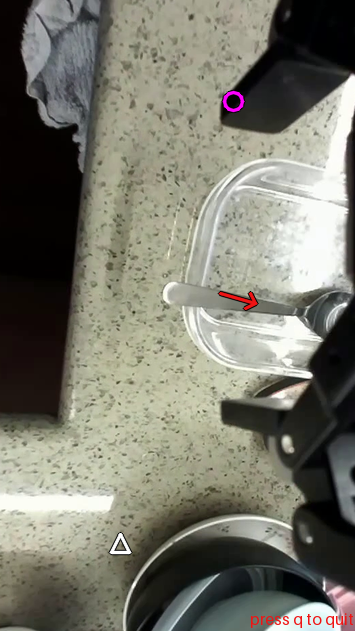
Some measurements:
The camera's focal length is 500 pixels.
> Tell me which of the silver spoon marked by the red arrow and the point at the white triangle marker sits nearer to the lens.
Looks like the silver spoon marked by the red arrow.
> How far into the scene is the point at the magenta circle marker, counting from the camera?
It's 151mm away.
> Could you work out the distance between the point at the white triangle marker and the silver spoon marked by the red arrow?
The distance is about 238mm.
